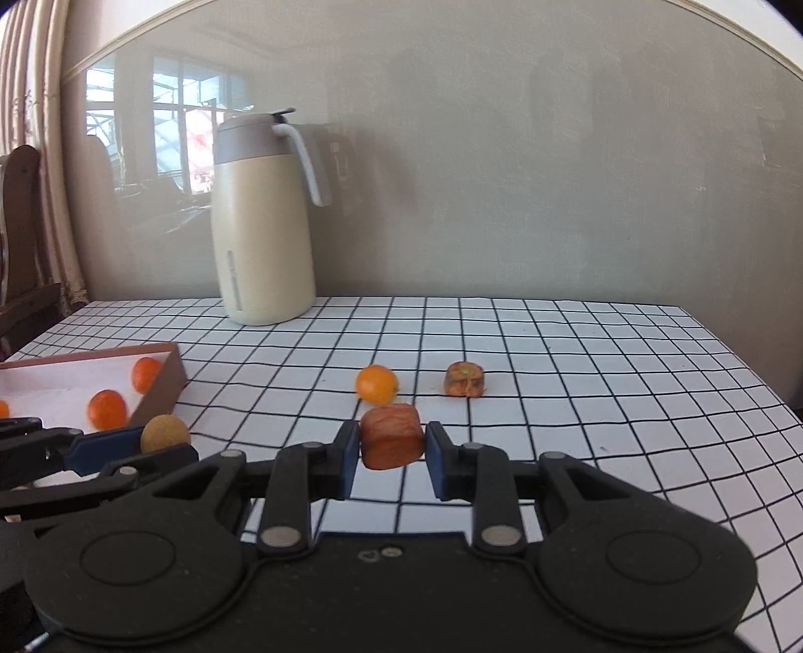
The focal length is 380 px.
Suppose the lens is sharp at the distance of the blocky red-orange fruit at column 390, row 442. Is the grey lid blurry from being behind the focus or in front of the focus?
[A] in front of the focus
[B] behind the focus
B
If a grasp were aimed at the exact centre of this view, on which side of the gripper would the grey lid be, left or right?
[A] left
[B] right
A
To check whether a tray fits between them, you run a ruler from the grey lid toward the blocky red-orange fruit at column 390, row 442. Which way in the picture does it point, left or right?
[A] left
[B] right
B
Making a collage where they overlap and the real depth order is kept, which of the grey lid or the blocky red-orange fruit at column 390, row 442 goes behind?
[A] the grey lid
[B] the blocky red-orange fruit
A
